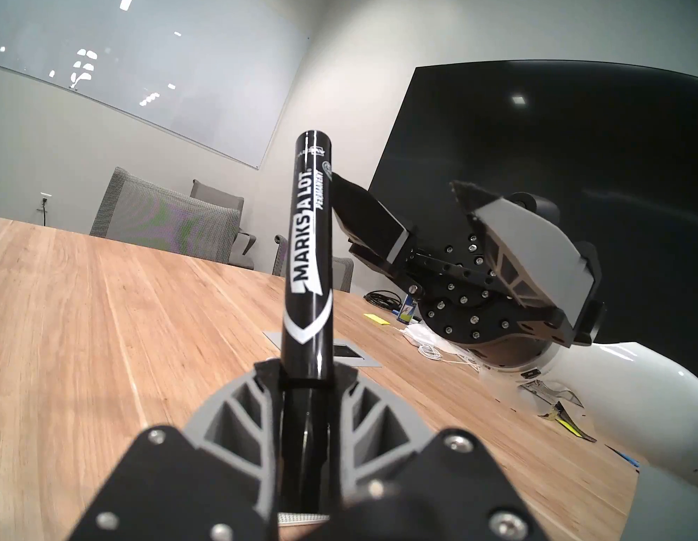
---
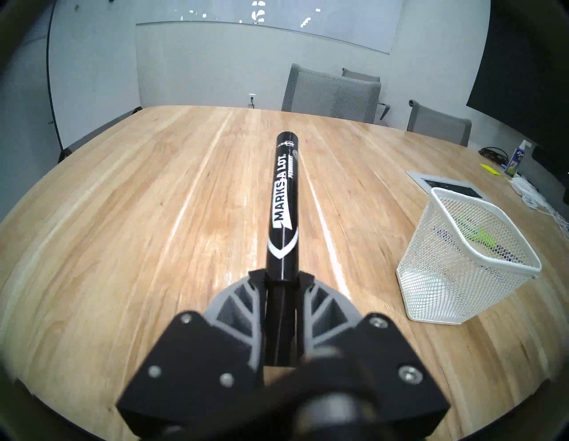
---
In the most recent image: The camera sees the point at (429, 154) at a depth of 70.4 centimeters.
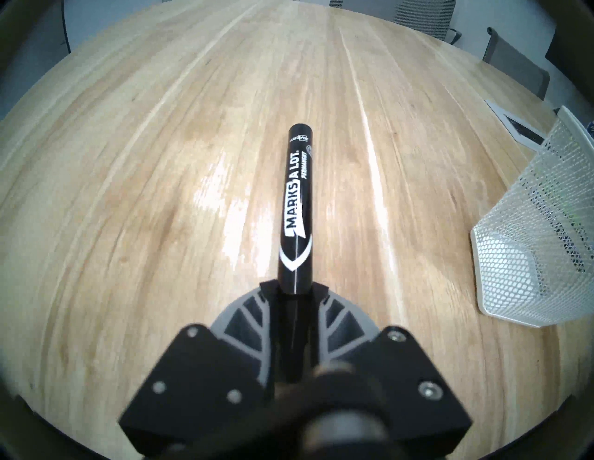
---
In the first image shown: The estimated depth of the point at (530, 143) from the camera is 123.4 centimeters.
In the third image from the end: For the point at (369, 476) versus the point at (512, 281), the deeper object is the point at (512, 281).
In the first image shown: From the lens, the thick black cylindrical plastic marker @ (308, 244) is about 13.6 centimeters away.
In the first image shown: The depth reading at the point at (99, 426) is 25.4 centimeters.
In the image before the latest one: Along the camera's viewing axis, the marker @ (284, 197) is 14.3 centimeters out.
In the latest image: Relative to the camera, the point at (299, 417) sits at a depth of 4.7 centimeters.
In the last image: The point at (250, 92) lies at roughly 21.6 centimeters from the camera.
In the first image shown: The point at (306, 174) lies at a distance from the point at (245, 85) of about 283.9 centimeters.
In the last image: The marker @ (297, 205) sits 13.2 centimeters from the camera.
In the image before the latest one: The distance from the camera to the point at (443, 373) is 16.1 centimeters.
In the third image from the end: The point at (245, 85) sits 251.0 centimeters from the camera.
